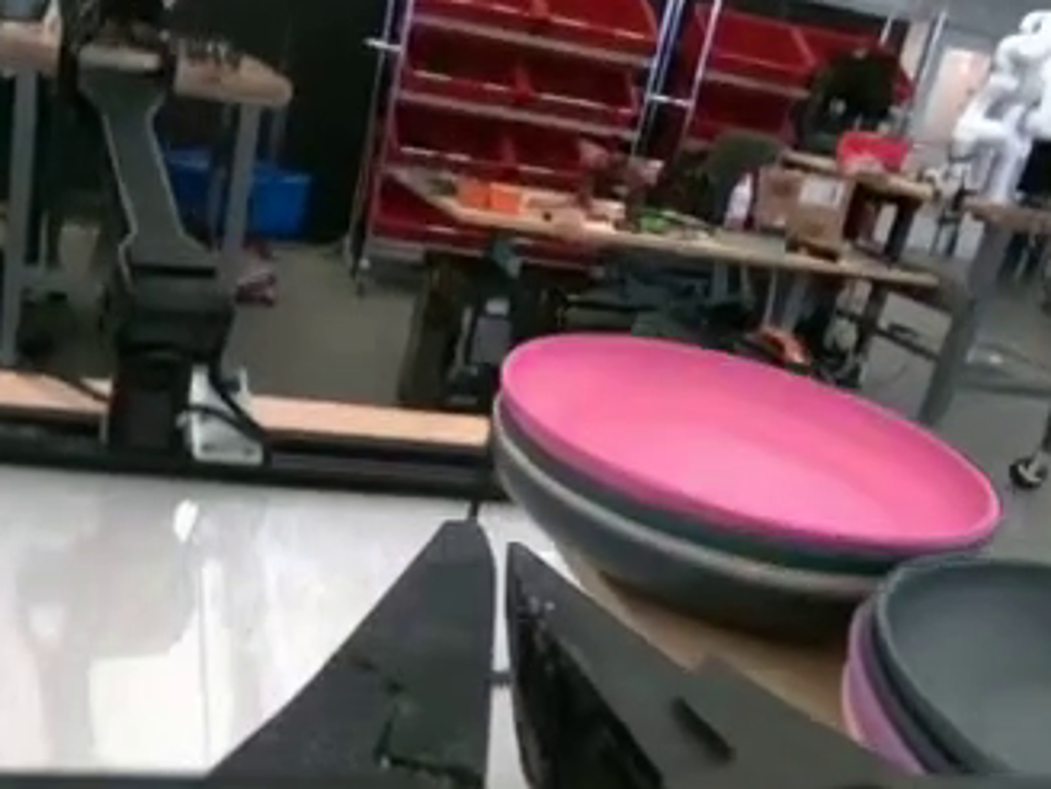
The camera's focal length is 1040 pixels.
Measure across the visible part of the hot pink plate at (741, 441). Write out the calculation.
Real size ≈ 18.5 cm
Edge pixels: (501, 384), (998, 509)
Size in pixels = √((998 - 501)² + (509 - 384)²) = 512 px
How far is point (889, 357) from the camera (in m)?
4.179
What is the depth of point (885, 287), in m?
3.352
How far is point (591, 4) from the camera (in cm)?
428.6
